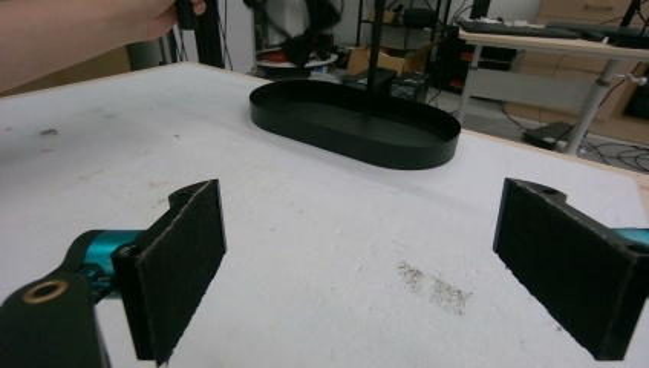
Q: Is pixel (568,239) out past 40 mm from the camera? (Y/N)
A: Y
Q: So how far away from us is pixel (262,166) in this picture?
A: 364 mm
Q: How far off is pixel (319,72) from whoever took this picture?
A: 2933 mm
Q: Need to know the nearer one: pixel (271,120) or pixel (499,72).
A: pixel (271,120)
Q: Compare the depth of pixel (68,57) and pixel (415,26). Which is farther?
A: pixel (415,26)
